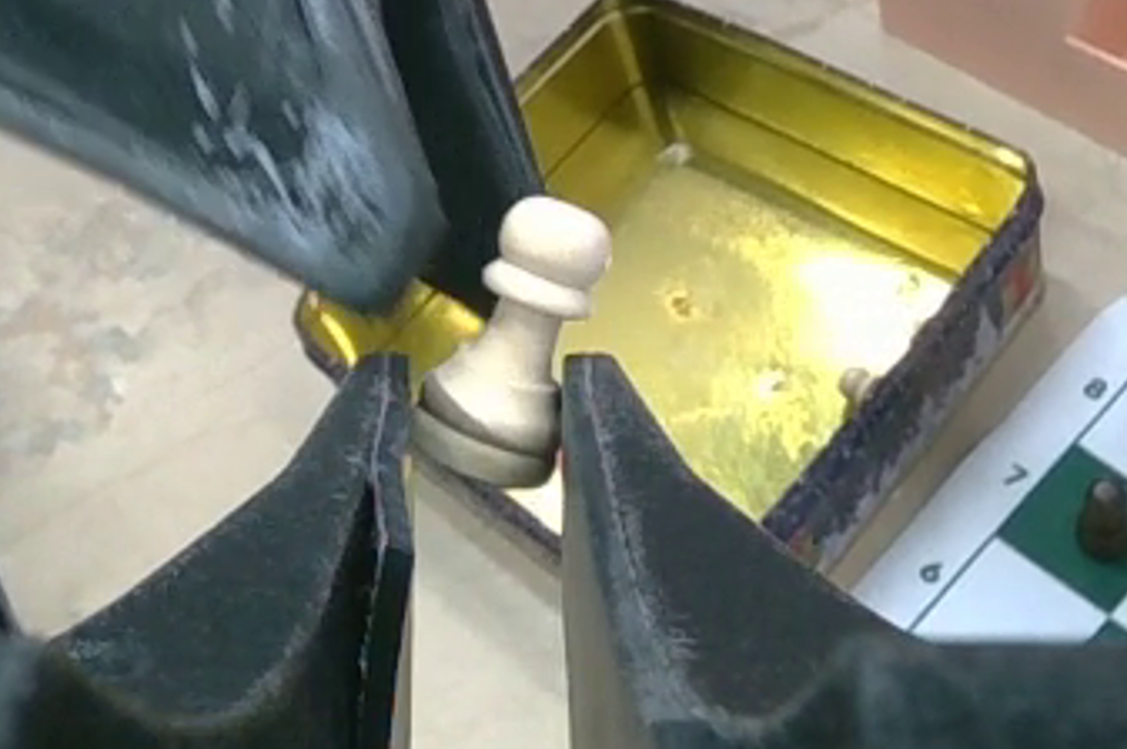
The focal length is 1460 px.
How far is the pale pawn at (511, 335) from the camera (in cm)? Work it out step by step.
Physical size ≈ 2.8 cm
Opposite edges: (473, 480), (548, 199)
Apparent size = √((548 − 473)² + (480 − 199)²) = 291 px
Depth = focal length × physical size ÷ apparent size = 1460 × 2.8 ÷ 291 = 14.0 cm
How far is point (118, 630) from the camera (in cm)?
8.0
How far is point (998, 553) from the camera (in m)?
0.400
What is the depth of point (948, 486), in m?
0.416
